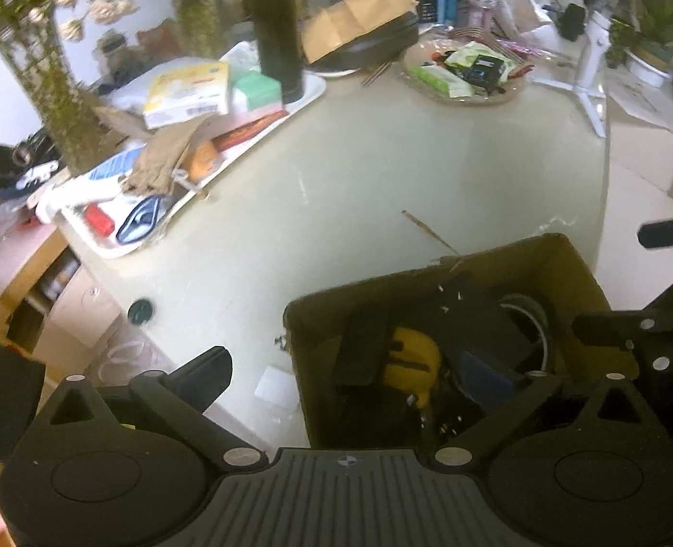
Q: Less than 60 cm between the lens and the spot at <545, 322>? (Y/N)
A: Y.
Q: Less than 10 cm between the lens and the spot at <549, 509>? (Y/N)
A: Y.
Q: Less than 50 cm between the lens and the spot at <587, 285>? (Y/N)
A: Y.
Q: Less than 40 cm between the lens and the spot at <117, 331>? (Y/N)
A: N.
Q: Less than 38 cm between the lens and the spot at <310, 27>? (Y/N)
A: N.
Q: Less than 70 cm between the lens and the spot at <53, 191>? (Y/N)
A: Y.
